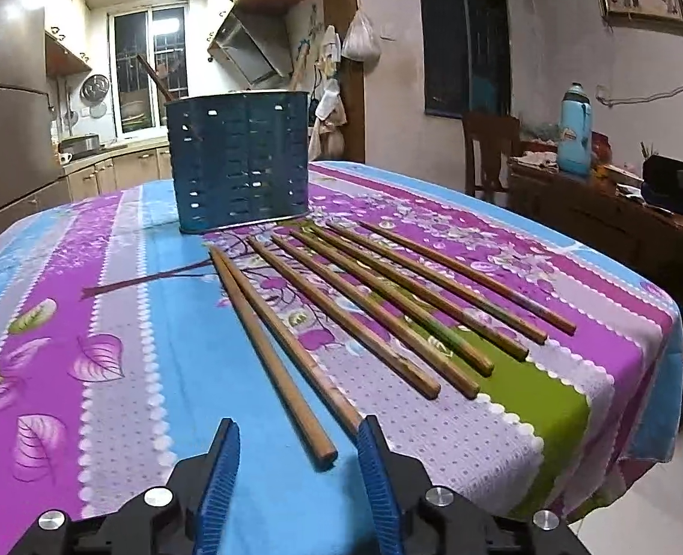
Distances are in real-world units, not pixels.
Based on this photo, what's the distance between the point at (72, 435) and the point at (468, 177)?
approximately 211 cm
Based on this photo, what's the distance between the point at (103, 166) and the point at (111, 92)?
approximately 110 cm
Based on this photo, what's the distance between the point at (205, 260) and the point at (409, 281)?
approximately 16 cm
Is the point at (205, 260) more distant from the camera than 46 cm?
no
